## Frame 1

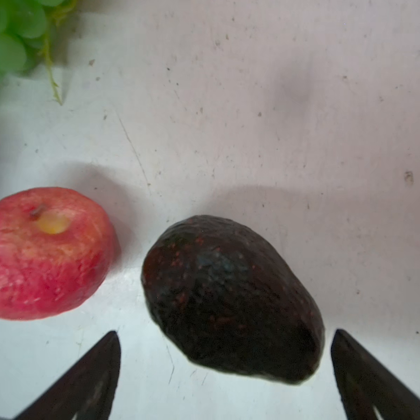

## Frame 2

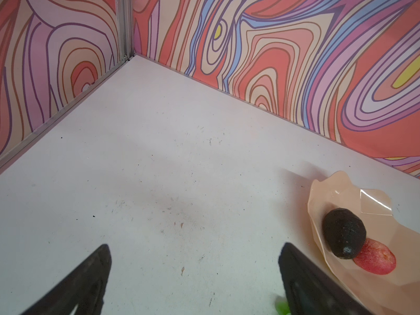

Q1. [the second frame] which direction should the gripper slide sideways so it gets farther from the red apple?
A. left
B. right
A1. A

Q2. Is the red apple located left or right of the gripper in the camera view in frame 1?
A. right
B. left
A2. B

